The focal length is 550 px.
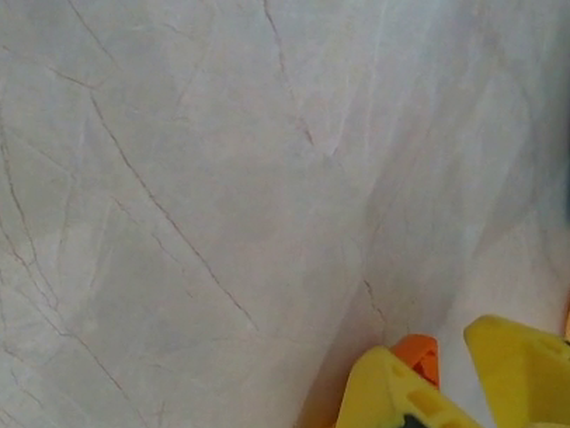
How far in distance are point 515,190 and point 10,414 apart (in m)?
0.235

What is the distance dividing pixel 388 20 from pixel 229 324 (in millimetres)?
104

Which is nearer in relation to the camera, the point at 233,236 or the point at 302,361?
the point at 233,236

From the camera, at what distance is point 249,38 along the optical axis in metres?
0.140

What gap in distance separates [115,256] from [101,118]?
0.107 feet

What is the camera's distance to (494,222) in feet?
0.867

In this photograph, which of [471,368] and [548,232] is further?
[548,232]

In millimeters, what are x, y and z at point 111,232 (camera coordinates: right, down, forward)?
(-40, 4, 126)

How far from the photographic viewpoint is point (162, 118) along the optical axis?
0.128 m

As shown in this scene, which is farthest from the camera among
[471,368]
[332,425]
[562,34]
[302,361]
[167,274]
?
[471,368]

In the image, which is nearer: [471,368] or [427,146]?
[427,146]

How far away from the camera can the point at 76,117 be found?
0.113m

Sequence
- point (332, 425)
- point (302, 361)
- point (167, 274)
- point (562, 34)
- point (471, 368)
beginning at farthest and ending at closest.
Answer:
point (471, 368), point (562, 34), point (332, 425), point (302, 361), point (167, 274)

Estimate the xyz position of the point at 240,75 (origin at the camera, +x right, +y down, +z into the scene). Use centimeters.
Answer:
(-1.1, -3.5, 14.1)

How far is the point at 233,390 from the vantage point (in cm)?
16.9

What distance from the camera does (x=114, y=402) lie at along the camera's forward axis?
0.138 m

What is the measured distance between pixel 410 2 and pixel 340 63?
3.5 cm

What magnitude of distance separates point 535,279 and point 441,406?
7.15 inches

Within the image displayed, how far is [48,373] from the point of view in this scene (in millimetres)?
123

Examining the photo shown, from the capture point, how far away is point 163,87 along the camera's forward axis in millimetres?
126

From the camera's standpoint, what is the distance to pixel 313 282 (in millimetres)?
183

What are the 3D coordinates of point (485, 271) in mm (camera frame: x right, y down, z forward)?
(95, 28, 271)

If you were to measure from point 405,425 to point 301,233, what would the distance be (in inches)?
2.47
